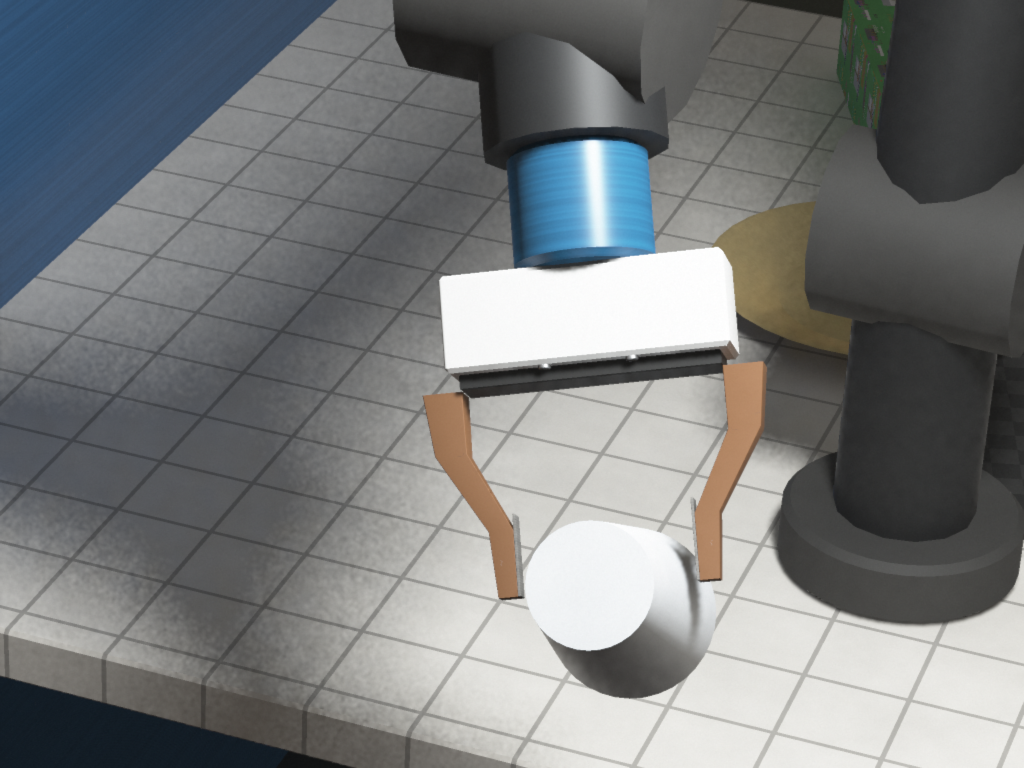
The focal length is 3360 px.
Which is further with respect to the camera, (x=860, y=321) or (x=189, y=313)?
(x=189, y=313)

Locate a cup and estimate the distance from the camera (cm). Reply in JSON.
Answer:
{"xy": [621, 607], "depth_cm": 122.4}

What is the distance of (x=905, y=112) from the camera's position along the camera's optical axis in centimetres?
160.8

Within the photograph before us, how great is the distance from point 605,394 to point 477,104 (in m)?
0.388

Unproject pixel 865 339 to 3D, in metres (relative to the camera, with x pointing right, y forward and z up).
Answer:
(0.176, 1.667, 0.022)

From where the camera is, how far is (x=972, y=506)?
5.628 ft

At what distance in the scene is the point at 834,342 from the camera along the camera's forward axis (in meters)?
1.935

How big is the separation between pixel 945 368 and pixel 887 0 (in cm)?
65.4

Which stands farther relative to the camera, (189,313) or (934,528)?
(189,313)

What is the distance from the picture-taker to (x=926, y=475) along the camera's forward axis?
1.683 m

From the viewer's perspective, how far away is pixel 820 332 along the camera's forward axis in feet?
6.418

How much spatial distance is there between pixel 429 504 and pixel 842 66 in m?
0.620

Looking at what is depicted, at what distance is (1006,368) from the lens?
193.7 centimetres

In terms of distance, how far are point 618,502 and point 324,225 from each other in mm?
355

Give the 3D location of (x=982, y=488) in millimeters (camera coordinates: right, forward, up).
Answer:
(245, 1751, -55)

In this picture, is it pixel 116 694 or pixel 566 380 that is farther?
pixel 116 694

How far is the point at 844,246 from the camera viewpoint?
1.628 metres

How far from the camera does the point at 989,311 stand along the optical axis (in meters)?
1.611
